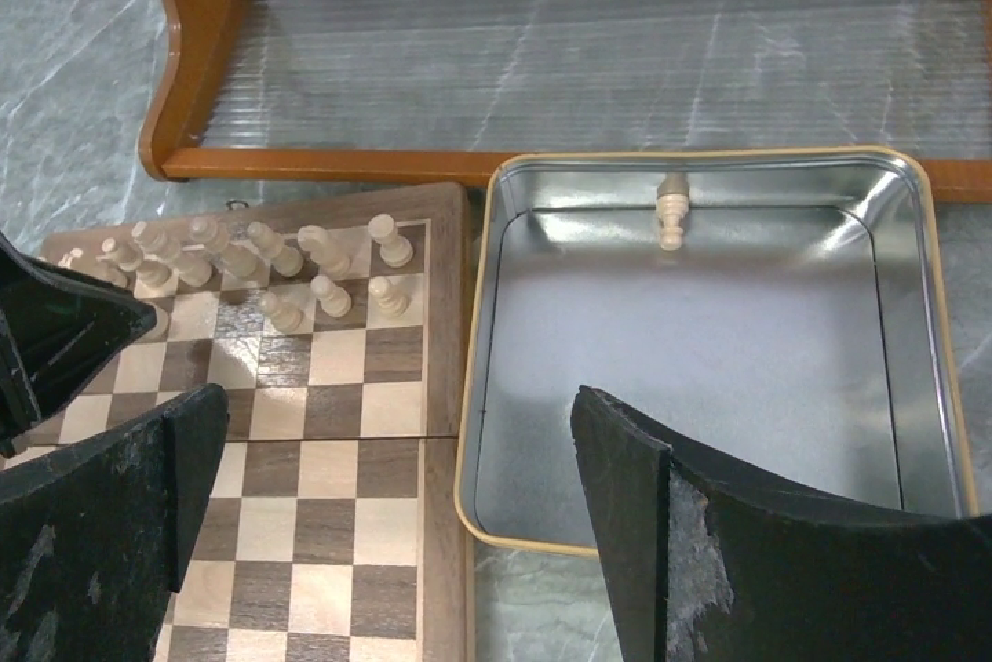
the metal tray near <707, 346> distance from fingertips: 205 millimetres
